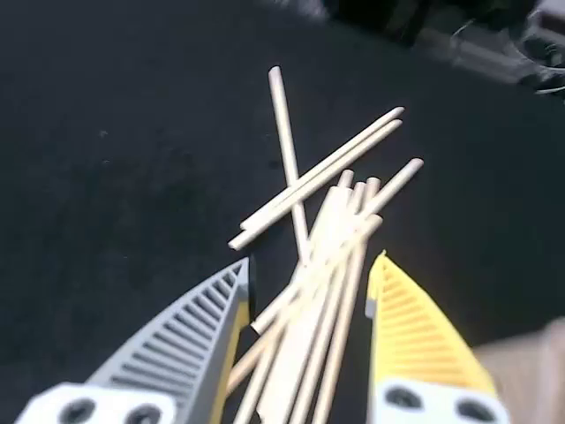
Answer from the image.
[INFO] the surface at <545, 199> camera range: 35.6 centimeters.
[INFO] distance camera to the surface at <485, 143>: 37.9 centimeters.
[INFO] further back: the surface at <283, 351> or the surface at <417, 243>: The surface at <417, 243>.
[INFO] camera-nearest of the surface at <327, 87> and the surface at <155, 198>: The surface at <155, 198>.
